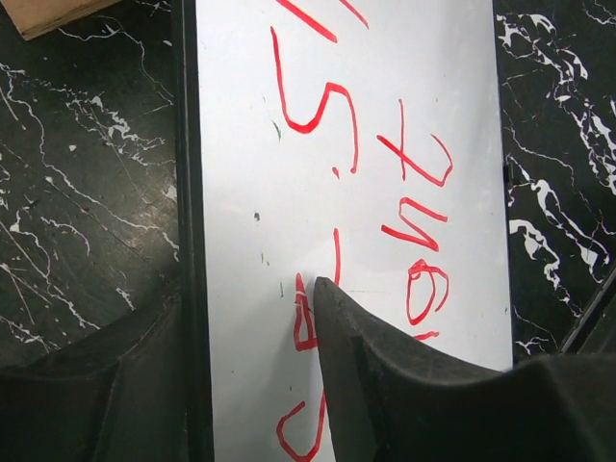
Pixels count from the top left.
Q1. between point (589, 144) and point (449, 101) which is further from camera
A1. My answer is point (589, 144).

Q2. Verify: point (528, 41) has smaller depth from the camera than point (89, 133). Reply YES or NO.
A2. NO.

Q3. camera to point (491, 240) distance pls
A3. That's 29.8 cm.

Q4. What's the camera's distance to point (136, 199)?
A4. Estimated at 28.3 cm.

